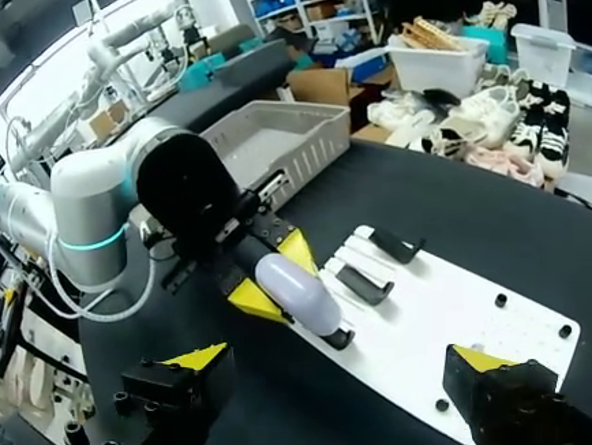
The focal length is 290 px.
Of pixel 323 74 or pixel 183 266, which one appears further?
pixel 323 74

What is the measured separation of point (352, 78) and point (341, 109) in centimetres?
165.8

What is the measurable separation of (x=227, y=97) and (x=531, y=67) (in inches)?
55.00

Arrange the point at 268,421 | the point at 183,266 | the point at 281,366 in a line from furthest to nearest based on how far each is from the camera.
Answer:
the point at 281,366 > the point at 268,421 > the point at 183,266

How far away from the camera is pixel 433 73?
0.97 meters

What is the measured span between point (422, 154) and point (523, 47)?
103.4 cm

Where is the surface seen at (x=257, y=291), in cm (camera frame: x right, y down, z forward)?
(-2.5, 4.2, 17.4)

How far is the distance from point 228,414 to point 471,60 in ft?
4.16

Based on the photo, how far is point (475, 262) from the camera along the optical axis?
0.28m

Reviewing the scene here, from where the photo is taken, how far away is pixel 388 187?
0.42m

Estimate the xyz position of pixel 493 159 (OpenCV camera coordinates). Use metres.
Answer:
(0.493, -0.174, 0.597)

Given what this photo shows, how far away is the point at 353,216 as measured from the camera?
1.310 ft

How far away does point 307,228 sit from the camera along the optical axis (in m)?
0.42

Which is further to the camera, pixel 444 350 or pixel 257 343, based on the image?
pixel 257 343

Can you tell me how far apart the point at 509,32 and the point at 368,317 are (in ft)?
5.07

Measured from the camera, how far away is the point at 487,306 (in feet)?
0.76

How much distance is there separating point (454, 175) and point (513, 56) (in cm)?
119.6

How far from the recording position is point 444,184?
0.38 meters

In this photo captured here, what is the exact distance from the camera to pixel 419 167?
0.42 meters

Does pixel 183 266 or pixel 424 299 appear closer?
pixel 183 266

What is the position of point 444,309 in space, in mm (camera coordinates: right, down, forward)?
(147, 87, 251)

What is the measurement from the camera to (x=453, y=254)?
0.30 metres

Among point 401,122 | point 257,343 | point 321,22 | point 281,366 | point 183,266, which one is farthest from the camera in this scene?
point 321,22
